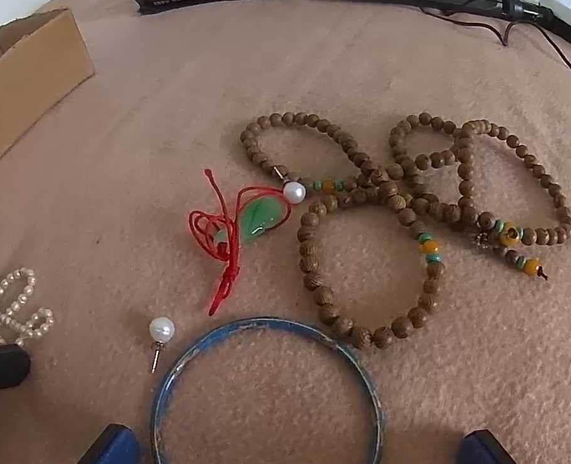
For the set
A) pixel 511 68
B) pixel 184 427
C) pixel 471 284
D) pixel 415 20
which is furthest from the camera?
pixel 415 20

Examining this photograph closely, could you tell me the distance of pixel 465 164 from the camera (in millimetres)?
135

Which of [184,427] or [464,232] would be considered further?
[464,232]

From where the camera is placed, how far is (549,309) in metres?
0.115

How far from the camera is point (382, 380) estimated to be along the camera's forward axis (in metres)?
0.107

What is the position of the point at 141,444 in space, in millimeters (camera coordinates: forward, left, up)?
(100, 45, -63)

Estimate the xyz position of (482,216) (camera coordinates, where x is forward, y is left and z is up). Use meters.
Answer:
(0.129, -0.071, 0.008)

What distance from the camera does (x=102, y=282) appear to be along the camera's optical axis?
0.458 feet

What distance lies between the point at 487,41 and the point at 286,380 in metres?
0.305

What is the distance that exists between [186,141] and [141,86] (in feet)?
0.288

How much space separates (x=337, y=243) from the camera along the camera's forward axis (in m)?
0.139

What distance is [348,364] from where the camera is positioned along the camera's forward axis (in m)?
0.111

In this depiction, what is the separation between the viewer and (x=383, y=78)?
0.705ft

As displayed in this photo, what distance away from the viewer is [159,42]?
0.953 ft

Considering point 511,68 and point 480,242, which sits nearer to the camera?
point 480,242

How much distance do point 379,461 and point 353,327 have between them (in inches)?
1.62

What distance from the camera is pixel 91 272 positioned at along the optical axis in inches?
5.64

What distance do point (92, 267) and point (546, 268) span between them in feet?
0.591

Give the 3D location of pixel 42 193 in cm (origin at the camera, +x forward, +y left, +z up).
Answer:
(18.2, 13.0, 2.8)

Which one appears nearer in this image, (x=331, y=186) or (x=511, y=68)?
(x=331, y=186)

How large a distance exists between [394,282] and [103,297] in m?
0.107

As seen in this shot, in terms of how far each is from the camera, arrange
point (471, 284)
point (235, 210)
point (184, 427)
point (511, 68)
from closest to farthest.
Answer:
point (184, 427)
point (471, 284)
point (235, 210)
point (511, 68)

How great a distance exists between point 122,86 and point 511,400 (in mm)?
282
